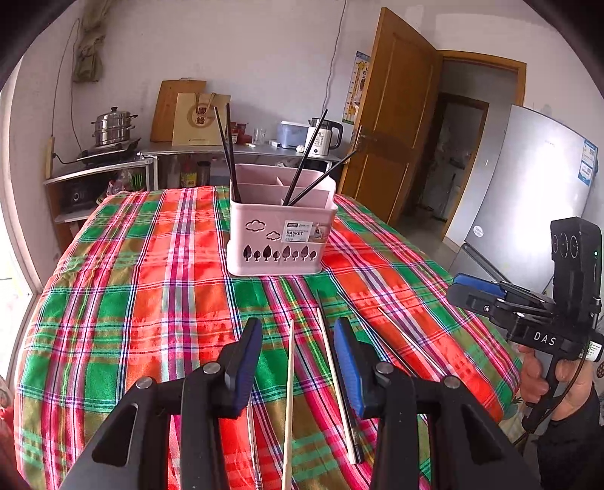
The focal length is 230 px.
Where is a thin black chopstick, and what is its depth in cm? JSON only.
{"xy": [290, 193], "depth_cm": 28.8}
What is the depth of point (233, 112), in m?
1.280
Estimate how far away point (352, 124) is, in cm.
164.2
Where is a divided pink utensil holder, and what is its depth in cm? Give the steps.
Location: (273, 239)
Opposite edges: (230, 218), (331, 227)
Span in the image = √((331 − 230)² + (227 − 218)²) = 101 px
Real span ≈ 13.8 cm
Distance from the camera = focal length × real span / span in the image = 230 × 13.8 / 101 = 31.4 cm
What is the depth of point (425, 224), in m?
3.045
